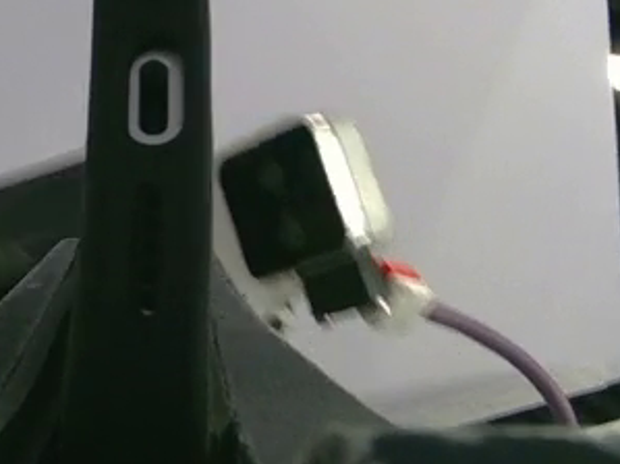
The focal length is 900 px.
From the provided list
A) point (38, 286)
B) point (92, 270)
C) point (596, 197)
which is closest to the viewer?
point (92, 270)

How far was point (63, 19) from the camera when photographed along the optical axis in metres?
0.741

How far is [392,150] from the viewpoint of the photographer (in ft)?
2.969

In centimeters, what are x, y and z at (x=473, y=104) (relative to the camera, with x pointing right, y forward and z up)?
(15.9, 92.4, 12.9)

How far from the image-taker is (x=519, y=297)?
1.006m

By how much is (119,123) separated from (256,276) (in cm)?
18.7

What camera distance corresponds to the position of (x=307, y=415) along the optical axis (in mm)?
81

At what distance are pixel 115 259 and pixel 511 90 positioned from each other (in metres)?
0.893

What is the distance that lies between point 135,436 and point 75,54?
2.362ft

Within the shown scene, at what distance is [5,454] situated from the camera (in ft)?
0.264

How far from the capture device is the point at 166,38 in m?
0.089

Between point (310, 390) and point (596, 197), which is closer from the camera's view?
point (310, 390)

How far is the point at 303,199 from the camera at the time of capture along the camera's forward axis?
0.851ft

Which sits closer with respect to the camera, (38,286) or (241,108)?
(38,286)

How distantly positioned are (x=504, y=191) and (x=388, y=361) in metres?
0.220

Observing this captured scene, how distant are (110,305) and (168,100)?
0.069 ft

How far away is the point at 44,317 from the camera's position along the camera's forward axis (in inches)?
4.19

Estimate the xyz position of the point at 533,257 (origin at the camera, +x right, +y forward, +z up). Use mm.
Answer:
(231, 1000, -25)

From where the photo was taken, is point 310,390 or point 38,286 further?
point 38,286

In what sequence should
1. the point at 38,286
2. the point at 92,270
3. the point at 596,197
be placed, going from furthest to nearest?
the point at 596,197
the point at 38,286
the point at 92,270

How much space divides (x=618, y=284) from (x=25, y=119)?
67.2 centimetres

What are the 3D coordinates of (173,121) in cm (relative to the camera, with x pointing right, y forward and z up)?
(-1.4, 8.7, 1.1)

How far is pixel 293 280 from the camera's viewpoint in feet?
0.874
